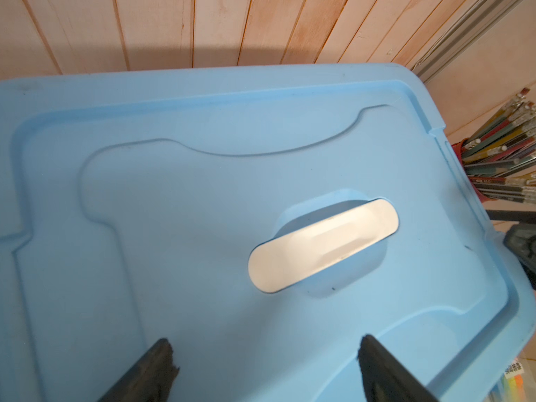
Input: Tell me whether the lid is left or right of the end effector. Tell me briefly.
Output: Left, judging by the image.
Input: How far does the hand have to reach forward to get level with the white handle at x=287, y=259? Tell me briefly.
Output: Around 4.4 centimeters to go.
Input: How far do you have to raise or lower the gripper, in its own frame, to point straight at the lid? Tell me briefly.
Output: I'd say 5.0 centimeters up.
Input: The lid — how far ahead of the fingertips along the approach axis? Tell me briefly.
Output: The lid is 4.4 centimeters ahead.
